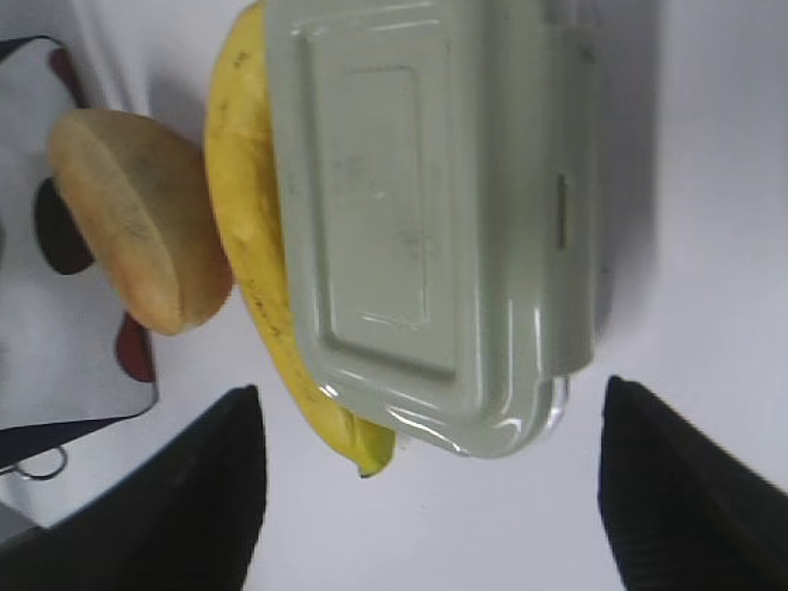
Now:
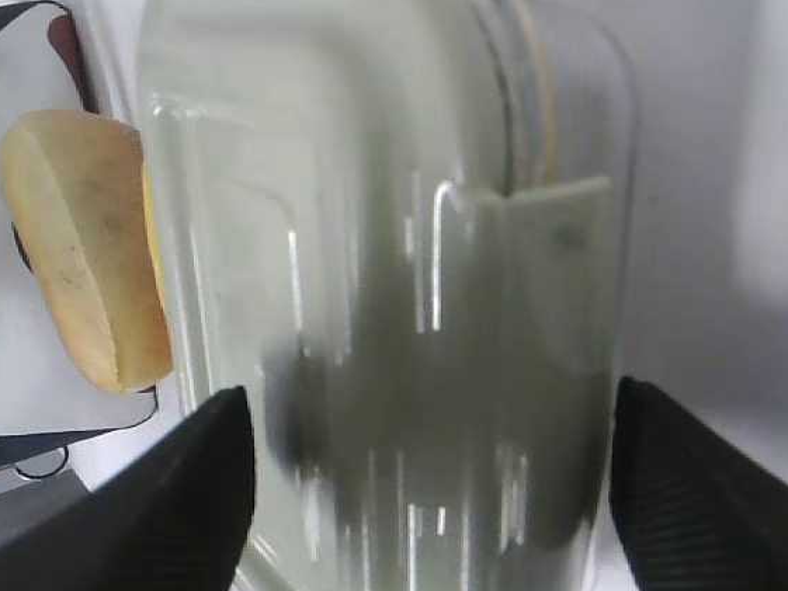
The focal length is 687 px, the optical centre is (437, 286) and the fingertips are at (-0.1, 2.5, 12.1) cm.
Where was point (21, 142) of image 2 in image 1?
[74, 132]
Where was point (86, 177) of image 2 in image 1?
[138, 154]
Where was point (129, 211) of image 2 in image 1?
[177, 180]
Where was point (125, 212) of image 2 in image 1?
[174, 181]
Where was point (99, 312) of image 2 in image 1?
[163, 256]
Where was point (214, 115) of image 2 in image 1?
[351, 23]
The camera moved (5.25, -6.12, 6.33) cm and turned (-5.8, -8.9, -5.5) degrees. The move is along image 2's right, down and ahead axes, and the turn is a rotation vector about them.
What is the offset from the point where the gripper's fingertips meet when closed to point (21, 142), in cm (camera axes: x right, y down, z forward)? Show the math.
Match in image 1: (74, 132)
Lens distortion: small
Without the rotation = (74, 132) rotated by (5.8, 8.9, 5.5) degrees = (211, 41)
Parallax in x = 211 - 21 = 190 px
Pixels from centre = 211 - 437 = -226 px
Depth = (focal length × move right - pixels from centre × move ahead) / parallax = (687 × 5.25 - (-226) × 6.33) / 190 = (3606.75 - (-1430.58)) / 190 = 5037.33 / 190 = 26.5 cm
Right of the camera ≈ -15.8 cm
Down from the camera ≈ -5.5 cm
From the fingertips = (right, down, depth) - fingertips = (-15.8, -5.5, 26.5) - (-0.1, 2.5, 12.1) = (-15.7, -8.0, 14.4) cm
Between the fingers? no
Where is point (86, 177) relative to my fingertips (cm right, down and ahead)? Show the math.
Match in image 1: (138, 154)
Lens distortion: small
Without the rotation = (138, 154) rotated by (5.8, 8.9, 5.5) degrees = (268, 66)
Parallax in x = 268 - 86 = 182 px
Pixels from centre = 268 - 437 = -169 px
Depth = (focal length × move right - pixels from centre × move ahead) / parallax = (687 × 5.25 - (-169) × 6.33) / 182 = (3606.75 - (-1069.77)) / 182 = 4676.52 / 182 = 25.7 cm
Right of the camera ≈ -13.0 cm
Down from the camera ≈ -4.0 cm
From the fingertips = (right, down, depth) - fingertips = (-13.0, -4.0, 25.7) - (-0.1, 2.5, 12.1) = (-12.9, -6.5, 13.6) cm
Between the fingers? no
